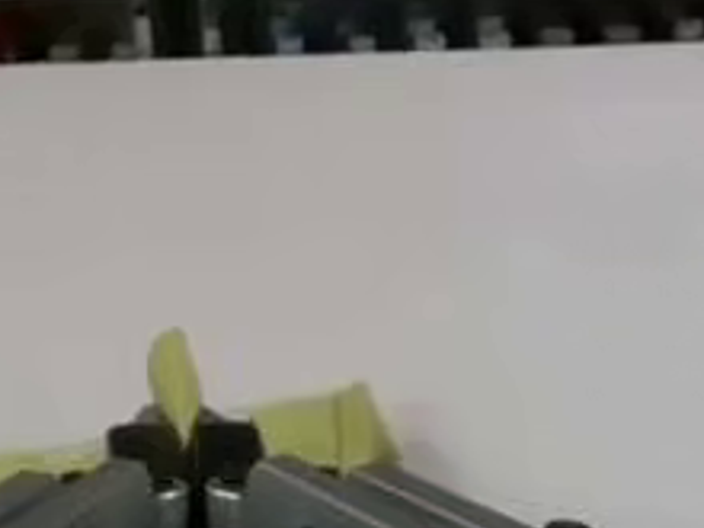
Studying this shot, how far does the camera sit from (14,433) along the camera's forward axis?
0.310m

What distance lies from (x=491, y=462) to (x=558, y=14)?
100.5 cm

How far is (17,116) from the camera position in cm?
49.5

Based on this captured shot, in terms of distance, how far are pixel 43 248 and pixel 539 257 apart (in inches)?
7.29

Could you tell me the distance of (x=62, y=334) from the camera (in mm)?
351

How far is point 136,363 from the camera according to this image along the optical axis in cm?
34.1

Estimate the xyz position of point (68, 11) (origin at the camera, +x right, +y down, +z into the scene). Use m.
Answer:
(-0.335, -0.299, 1.209)

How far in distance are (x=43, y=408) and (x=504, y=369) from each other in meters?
0.144

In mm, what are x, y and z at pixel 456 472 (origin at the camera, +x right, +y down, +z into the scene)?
(27, 57, 306)

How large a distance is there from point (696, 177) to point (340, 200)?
14.2 centimetres

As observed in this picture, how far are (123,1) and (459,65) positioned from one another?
0.778m

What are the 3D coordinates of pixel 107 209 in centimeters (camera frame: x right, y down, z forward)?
(-10.0, -2.2, 42.3)

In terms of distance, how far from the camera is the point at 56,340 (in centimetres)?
35.0

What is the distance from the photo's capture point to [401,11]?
48.16 inches

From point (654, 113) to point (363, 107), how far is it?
12.9 centimetres

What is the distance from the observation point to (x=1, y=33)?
3.807ft

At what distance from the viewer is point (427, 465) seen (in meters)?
0.308

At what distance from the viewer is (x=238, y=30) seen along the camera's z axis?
1.014 metres
